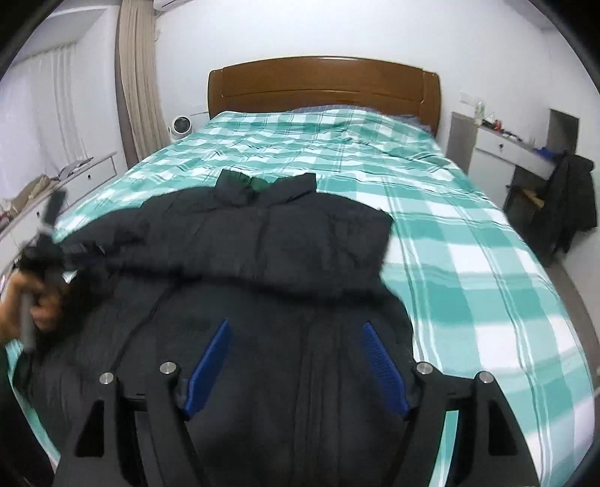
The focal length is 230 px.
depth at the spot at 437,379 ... 6.2 cm
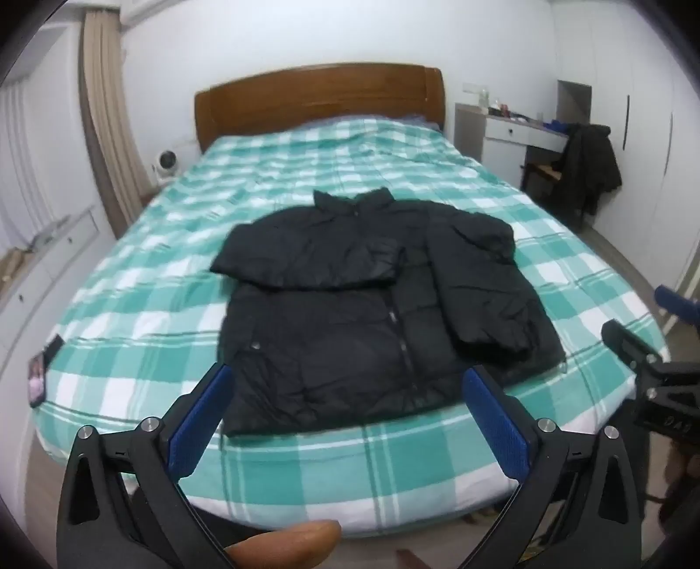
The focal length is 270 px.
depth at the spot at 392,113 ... 153.2 cm
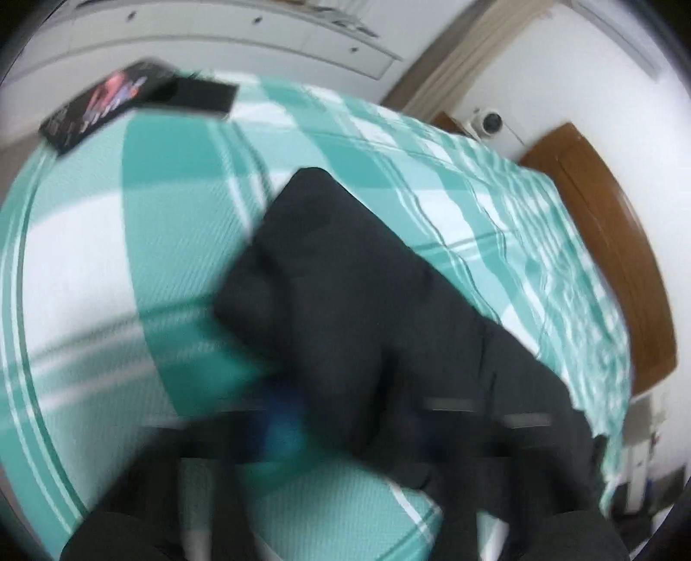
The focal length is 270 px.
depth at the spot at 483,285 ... 22.9 cm
